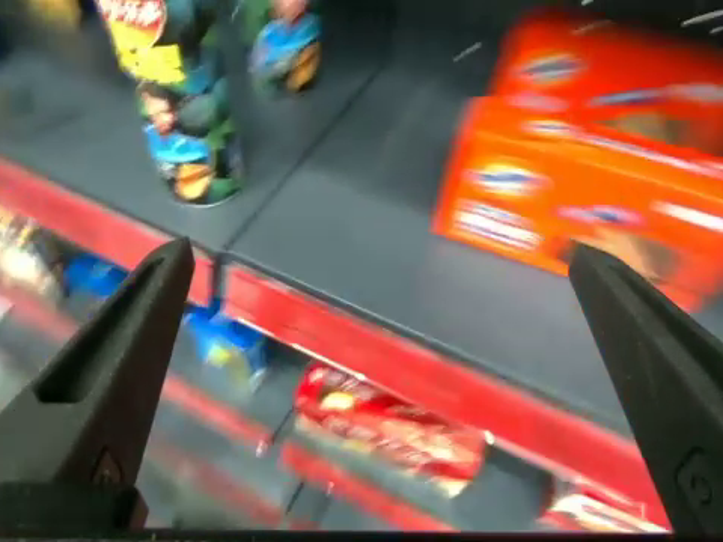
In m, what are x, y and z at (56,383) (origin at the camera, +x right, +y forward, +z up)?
(-0.052, 0.081, -0.019)

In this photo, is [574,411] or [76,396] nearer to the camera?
[76,396]

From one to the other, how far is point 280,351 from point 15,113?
0.444 m

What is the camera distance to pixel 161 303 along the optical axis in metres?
0.105

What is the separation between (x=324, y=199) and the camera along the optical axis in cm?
38.9

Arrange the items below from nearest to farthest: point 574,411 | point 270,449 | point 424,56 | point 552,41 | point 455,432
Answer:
point 574,411, point 552,41, point 424,56, point 455,432, point 270,449

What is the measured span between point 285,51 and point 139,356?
392 millimetres

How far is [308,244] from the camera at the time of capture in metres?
0.360

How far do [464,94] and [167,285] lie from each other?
429 millimetres

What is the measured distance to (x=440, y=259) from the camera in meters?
0.358

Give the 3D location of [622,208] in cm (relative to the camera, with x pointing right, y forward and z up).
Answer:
(15.5, 29.3, 3.7)

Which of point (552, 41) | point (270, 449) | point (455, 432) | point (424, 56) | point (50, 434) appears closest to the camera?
point (50, 434)

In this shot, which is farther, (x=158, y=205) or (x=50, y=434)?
(x=158, y=205)

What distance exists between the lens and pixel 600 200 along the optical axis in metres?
0.295

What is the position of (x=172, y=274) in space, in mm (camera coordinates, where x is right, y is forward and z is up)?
(-43, 111, -1)

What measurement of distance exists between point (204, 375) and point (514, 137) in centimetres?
58.9

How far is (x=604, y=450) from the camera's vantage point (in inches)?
11.65

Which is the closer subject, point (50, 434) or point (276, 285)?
point (50, 434)

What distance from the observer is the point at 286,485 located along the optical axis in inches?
33.44

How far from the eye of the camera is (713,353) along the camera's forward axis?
0.089 meters

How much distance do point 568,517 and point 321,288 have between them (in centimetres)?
48.4

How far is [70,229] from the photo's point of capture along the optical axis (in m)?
0.397

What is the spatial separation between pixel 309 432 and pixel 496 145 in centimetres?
51.5
